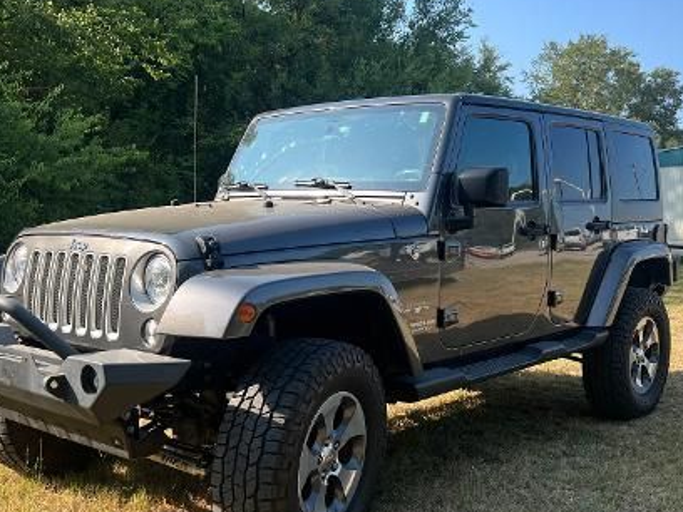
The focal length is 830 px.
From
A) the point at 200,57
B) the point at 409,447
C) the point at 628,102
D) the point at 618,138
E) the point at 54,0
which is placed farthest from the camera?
the point at 628,102

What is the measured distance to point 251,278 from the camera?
2930 mm

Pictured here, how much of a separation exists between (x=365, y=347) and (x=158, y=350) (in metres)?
1.06

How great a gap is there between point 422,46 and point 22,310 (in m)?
21.1

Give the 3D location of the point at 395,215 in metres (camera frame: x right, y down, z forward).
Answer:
(0.25, -0.19, 3.78)

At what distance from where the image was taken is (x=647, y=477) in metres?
4.22

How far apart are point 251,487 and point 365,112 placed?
7.21 ft

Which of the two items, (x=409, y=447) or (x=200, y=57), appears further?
(x=200, y=57)

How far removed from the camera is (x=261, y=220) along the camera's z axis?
347 centimetres

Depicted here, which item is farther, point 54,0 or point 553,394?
point 54,0

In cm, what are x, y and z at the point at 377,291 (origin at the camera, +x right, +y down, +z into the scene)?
(15, 15, 334)

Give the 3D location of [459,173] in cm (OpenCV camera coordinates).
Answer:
(57, -40, 404)

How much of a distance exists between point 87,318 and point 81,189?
27.9 feet

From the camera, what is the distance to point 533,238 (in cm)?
457

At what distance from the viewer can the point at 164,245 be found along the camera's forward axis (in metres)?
3.11

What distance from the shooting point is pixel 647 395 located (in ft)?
18.0

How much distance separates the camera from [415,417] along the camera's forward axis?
536 centimetres

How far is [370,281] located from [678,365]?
5018mm

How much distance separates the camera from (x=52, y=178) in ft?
34.3

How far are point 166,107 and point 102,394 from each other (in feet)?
47.7

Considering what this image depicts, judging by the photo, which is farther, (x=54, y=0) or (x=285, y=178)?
(x=54, y=0)

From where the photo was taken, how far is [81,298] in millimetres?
3280

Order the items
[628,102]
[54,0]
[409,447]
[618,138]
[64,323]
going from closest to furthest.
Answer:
[64,323] → [409,447] → [618,138] → [54,0] → [628,102]
